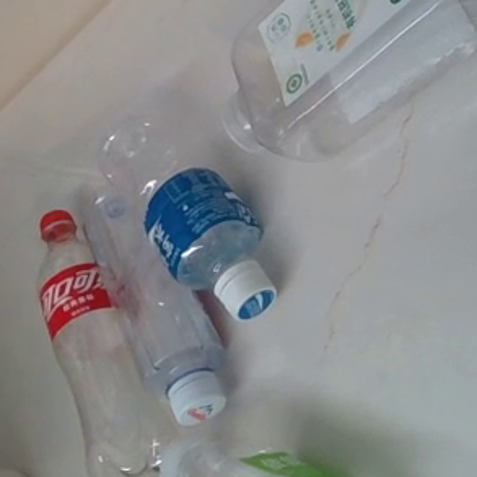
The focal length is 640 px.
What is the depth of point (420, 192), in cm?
32.3
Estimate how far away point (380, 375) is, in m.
0.321
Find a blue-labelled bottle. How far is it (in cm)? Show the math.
Location: (204, 231)
Edge pixels: (155, 243), (234, 191)
Apparent size = √((234 - 155)² + (243 - 191)²) = 95 px
Physical size ≈ 5.8 cm
Depth = focal length · physical size / apparent size = 640 · 5.8 / 95 = 39.1 cm
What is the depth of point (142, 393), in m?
0.437
